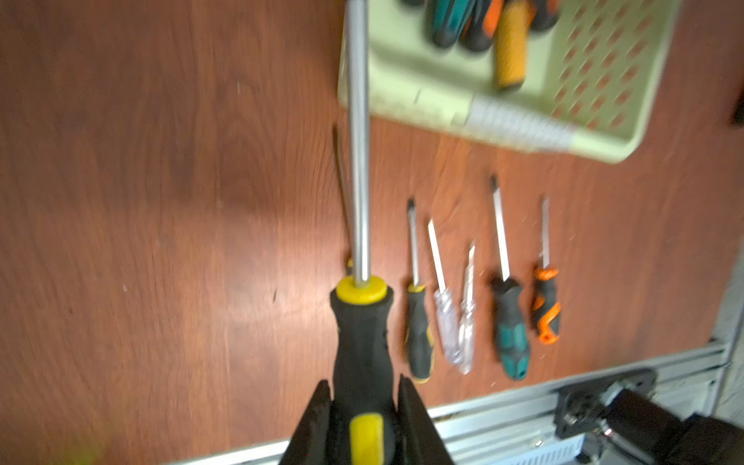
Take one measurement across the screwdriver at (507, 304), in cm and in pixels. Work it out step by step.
Real span ≈ 20.4 cm
Endpoints: (491, 176), (517, 380)
Apparent span = √((517 - 491)² + (380 - 176)²) = 206 px
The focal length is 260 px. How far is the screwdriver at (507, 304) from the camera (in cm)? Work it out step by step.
Distance from the camera = focal length · real span / apparent span = 260 · 20.4 / 206 = 25.7 cm
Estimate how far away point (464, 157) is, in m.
0.23
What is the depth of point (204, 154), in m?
0.17
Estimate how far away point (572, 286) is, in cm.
31.3
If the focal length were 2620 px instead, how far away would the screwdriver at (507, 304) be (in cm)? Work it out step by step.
Distance from the camera = focal length · real span / apparent span = 2620 · 20.4 / 206 = 259.5 cm
